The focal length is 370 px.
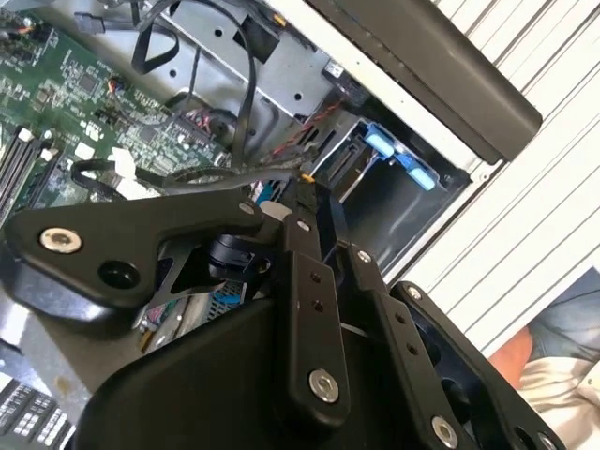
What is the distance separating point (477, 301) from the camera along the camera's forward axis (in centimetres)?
43.3

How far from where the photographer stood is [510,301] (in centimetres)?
43.6

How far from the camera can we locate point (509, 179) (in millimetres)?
378

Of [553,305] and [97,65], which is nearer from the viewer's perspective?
[97,65]

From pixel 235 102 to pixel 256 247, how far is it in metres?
0.25

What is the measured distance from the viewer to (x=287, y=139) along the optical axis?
1.114 feet

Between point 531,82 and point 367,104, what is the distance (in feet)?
0.78

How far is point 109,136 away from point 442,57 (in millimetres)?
272

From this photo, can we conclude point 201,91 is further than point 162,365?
Yes

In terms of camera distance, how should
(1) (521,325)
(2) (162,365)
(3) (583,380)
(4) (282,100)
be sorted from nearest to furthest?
(2) (162,365) → (4) (282,100) → (1) (521,325) → (3) (583,380)

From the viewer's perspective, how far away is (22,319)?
0.06m

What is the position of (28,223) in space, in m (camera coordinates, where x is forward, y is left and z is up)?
(0.066, 0.049, 0.000)

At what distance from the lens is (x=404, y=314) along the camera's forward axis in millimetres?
97

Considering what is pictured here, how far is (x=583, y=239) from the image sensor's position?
0.41 m

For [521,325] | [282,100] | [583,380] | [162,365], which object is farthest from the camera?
[583,380]

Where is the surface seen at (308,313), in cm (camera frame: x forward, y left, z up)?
(7.9, -0.2, -1.9)

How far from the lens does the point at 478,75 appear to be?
0.17 meters

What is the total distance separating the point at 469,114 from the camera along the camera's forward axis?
180mm

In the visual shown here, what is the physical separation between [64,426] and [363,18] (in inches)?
16.06

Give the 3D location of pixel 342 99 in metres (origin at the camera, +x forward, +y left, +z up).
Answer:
(0.243, -0.028, 0.082)

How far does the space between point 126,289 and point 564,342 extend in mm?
804

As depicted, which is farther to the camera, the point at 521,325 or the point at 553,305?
the point at 553,305

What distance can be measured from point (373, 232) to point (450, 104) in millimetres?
109
